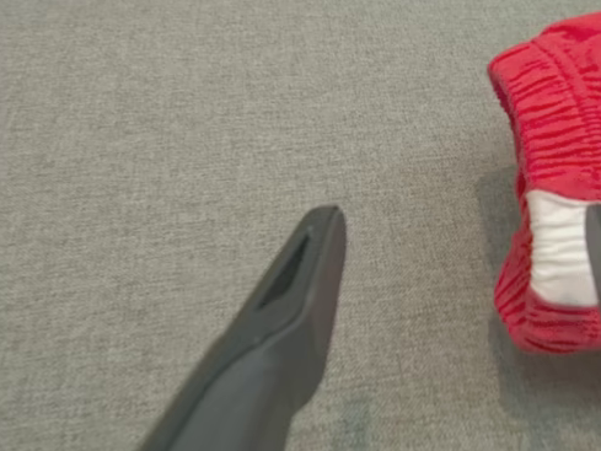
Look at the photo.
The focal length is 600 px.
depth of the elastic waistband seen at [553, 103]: 4.8 in
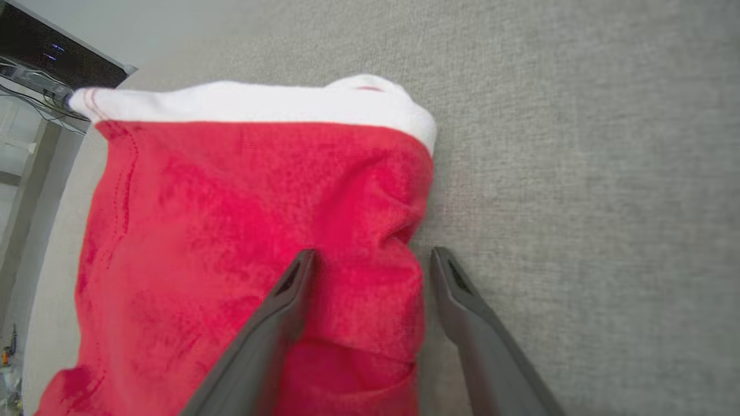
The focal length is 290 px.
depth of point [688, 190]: 2.7 in
